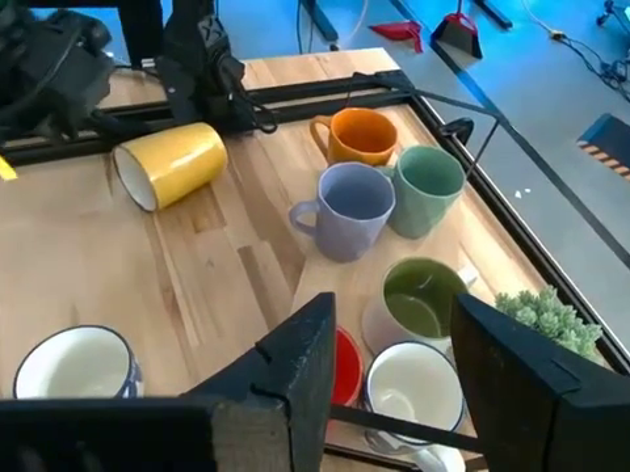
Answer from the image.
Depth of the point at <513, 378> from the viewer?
Roughly 0.070 m from the viewpoint.
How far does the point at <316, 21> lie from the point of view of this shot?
Estimated at 2.579 m.
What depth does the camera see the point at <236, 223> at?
About 0.606 m.
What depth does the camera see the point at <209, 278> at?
Depth: 0.552 m.
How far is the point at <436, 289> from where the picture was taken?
I'd say 0.455 m.
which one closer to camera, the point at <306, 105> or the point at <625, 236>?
That would be the point at <306, 105>.
